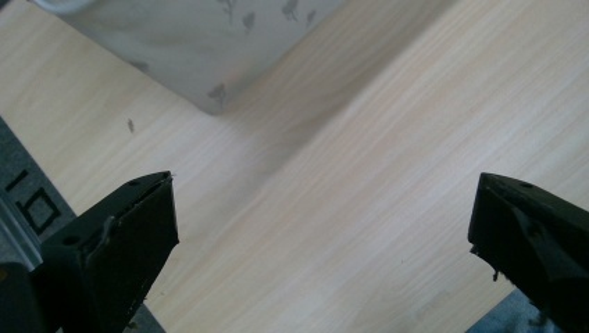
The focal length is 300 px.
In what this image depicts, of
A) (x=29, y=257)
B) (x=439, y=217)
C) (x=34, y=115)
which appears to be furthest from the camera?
(x=29, y=257)

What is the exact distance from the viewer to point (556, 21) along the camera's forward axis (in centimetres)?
29.3

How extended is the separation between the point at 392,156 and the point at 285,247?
0.141 m

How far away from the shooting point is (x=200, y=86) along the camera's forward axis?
10.01 inches

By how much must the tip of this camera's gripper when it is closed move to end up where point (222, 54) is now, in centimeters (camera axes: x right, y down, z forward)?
(-6.6, -9.6, 12.3)

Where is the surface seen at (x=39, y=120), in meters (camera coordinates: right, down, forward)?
(-0.293, -0.054, 0.344)

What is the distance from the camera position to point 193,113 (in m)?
0.325

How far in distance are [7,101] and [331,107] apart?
37.5cm

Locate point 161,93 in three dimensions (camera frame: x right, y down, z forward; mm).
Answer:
(-146, -81, 330)

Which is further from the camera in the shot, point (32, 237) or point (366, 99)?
point (32, 237)

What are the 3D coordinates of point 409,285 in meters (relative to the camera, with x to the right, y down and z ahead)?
(0.111, 0.115, 0.292)

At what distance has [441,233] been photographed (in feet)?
0.956

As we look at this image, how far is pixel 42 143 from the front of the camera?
342 mm

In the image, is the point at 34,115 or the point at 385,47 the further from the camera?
the point at 34,115

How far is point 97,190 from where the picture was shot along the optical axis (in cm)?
33.1

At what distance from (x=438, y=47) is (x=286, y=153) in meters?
0.186

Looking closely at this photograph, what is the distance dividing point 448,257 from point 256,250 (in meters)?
0.188

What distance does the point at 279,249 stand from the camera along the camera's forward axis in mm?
306

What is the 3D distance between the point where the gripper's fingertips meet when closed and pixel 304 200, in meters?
0.195

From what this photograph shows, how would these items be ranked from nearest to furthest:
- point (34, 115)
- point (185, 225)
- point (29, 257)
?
point (185, 225), point (34, 115), point (29, 257)

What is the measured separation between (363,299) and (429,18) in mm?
290

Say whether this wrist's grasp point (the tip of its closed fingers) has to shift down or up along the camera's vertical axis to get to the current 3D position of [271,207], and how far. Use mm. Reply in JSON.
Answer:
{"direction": "down", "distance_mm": 34}

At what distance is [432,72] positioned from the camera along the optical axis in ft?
0.988

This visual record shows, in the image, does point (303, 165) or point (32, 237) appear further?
point (32, 237)

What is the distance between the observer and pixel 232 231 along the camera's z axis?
312 millimetres

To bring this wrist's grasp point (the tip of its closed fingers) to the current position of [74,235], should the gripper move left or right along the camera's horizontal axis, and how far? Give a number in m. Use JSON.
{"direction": "left", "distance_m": 0.053}

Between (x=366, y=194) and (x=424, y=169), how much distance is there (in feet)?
0.204
